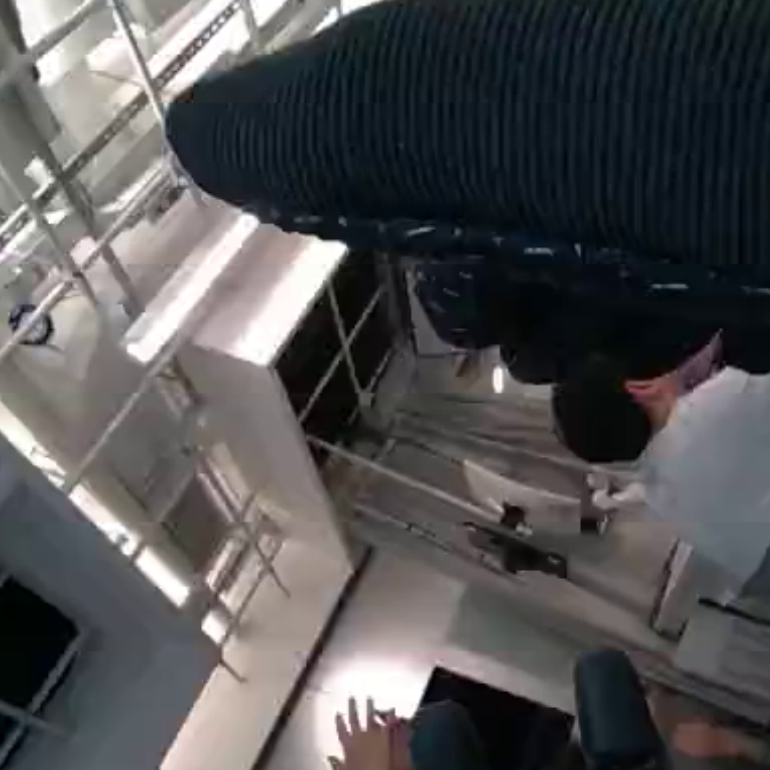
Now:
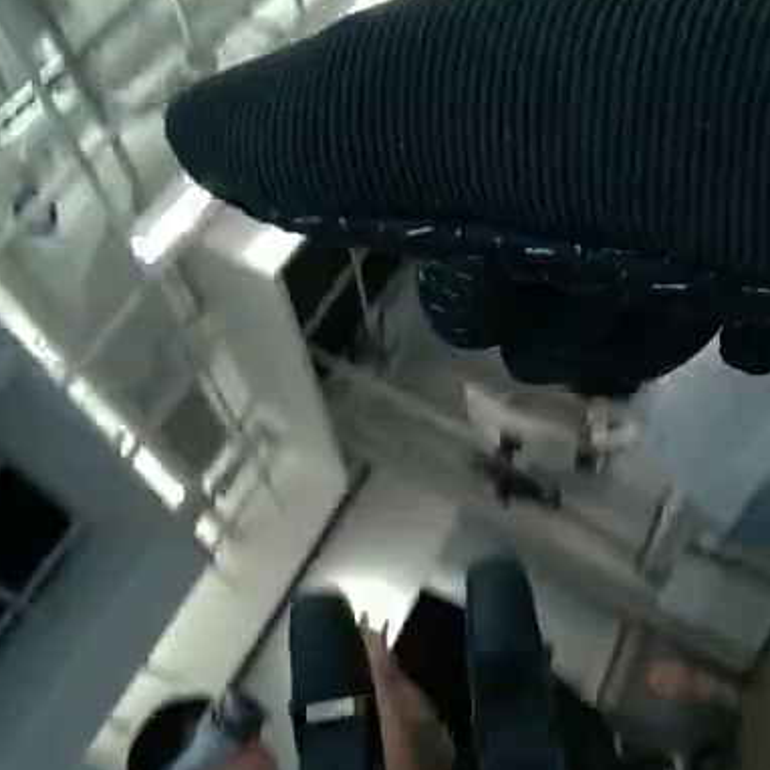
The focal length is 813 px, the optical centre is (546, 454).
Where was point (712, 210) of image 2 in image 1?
on the gripper
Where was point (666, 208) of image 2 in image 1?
on the gripper
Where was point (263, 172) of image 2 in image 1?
on the gripper
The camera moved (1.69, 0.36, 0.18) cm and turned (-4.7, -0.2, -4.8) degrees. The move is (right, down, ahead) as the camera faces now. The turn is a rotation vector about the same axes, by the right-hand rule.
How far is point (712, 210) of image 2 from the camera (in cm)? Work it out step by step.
In image 1: it moves with the camera, so can't triangulate
Depth ≈ 6.8 cm
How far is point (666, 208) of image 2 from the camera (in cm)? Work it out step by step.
In image 1: it moves with the camera, so can't triangulate
Depth ≈ 6.9 cm
